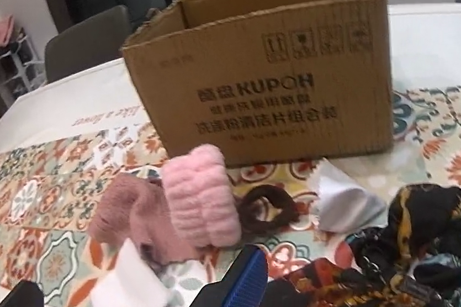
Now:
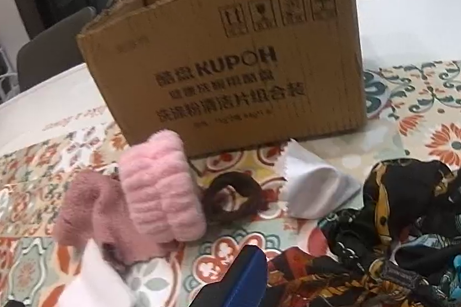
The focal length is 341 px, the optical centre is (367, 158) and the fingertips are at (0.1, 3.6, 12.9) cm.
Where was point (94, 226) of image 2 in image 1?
[131, 227]
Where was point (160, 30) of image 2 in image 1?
[204, 50]
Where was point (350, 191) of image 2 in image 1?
[376, 209]
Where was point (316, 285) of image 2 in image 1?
[341, 293]
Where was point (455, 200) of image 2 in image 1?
out of view
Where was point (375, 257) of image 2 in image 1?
[395, 271]
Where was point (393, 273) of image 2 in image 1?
[411, 287]
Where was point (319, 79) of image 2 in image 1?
[352, 105]
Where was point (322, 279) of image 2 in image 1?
[347, 288]
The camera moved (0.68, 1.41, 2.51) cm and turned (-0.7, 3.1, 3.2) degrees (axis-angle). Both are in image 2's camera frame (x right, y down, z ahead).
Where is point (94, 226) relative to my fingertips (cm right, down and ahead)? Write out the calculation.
Match in image 1: (131, 227)
Lens distortion: too large to triangulate
Estimated depth: about 21.3 cm
Right of the camera: about -22.9 cm
Down from the camera: about 5.7 cm
From the fingertips = (right, down, depth) - fingertips = (-22.9, 5.7, 21.3) - (0.1, 3.6, 12.9) = (-23.0, 2.1, 8.4) cm
Between the fingers? no
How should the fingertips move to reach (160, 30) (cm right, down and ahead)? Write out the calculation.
Match in image 1: (204, 50)
Lens distortion: too large to triangulate
Estimated depth: about 20.4 cm
Right of the camera: about -15.2 cm
Down from the camera: about -9.4 cm
From the fingertips = (right, down, depth) - fingertips = (-15.2, -9.4, 20.4) - (0.1, 3.6, 12.9) = (-15.3, -13.0, 7.5) cm
Between the fingers? no
